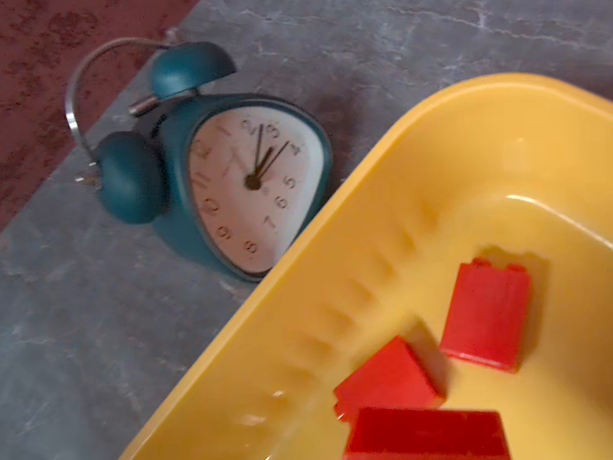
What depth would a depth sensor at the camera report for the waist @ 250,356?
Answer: I can't find the waist in this picture.
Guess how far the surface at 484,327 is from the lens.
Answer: Seen from the camera, the surface at 484,327 lies at a depth of 0.164 m.
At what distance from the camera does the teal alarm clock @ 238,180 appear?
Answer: Looking through the camera, the teal alarm clock @ 238,180 is about 0.219 m away.
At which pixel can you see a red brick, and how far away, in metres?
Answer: 424,456, 0.072 m
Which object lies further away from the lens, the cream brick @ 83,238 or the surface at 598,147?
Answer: I can't find the cream brick in this picture.
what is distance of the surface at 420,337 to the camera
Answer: Looking through the camera, the surface at 420,337 is about 0.192 m away.
